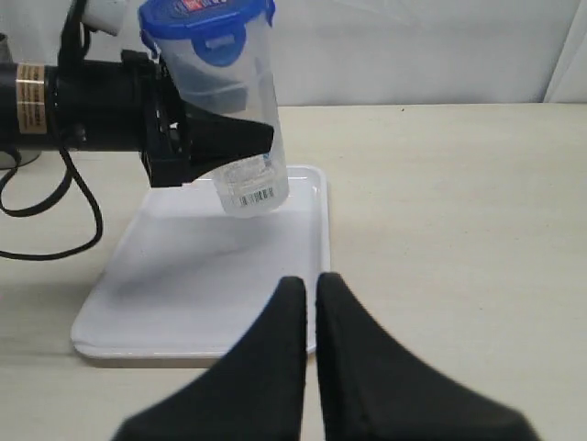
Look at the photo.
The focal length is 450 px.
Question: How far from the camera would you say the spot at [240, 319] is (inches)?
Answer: 14.1 inches

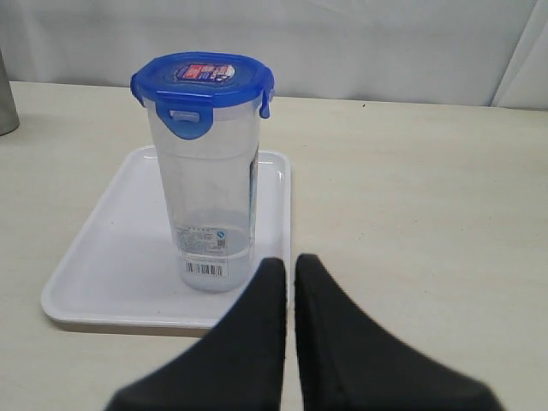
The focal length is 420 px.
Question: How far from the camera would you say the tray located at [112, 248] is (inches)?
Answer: 15.5 inches

